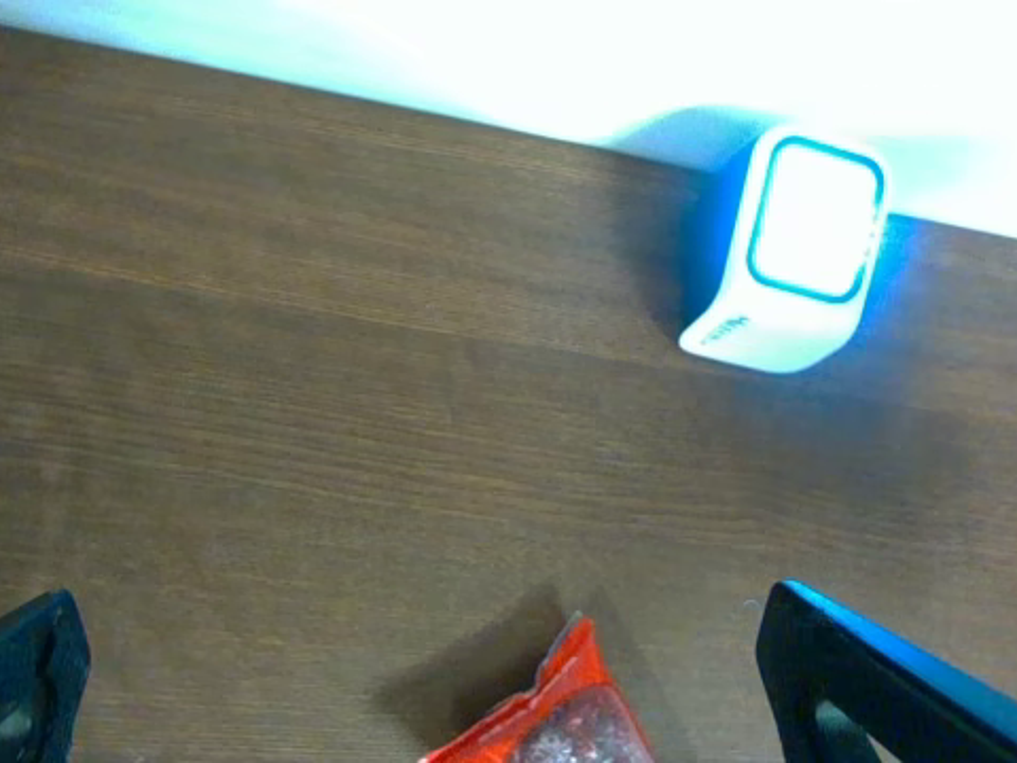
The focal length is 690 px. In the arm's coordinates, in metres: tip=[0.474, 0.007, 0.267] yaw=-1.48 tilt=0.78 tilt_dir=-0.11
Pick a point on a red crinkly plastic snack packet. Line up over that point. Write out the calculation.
Red crinkly plastic snack packet: pixel (560, 723)
Going straight down, the gripper lands at: (324, 603)
Error right in the image: about 0.114 m
Error up in the image: about -0.055 m
Image right, in the arm's axes = (cos(yaw), sin(yaw)) = (cos(-1.48), sin(-1.48)) = (0.091, -0.996)
Image up, in the arm's axes = (-sin(yaw), cos(yaw)) = (0.996, 0.091)
Move = error right * image right + error up * image up = 0.114 * (0.091, -0.996) + (-0.055) * (0.996, 0.091) = (-0.044, -0.119) m
Target = tip + move = (0.474, 0.007) + (-0.044, -0.119) = (0.430, -0.112) m
Distance to move = sqrt((-0.044)^2 + (-0.119)^2) = 0.127 m
Lined up already (within 0.02 m)? 0.127 >= 0.02, so no
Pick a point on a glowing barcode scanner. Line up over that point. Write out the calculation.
Glowing barcode scanner: pixel (795, 202)
Going straight down, the gripper lands at: (324, 603)
Error right in the image: about 0.247 m
Error up in the image: about 0.217 m
Image right, in the arm's axes = (cos(yaw), sin(yaw)) = (cos(-1.48), sin(-1.48)) = (0.091, -0.996)
Image up, in the arm's axes = (-sin(yaw), cos(yaw)) = (0.996, 0.091)
Move = error right * image right + error up * image up = 0.247 * (0.091, -0.996) + 0.217 * (0.996, 0.091) = (0.239, -0.226) m
Target = tip + move = (0.474, 0.007) + (0.239, -0.226) = (0.713, -0.219) m
Distance to move = sqrt(0.239^2 + (-0.226)^2) = 0.329 m
Lined up already (within 0.02 m)? 0.329 >= 0.02, so no
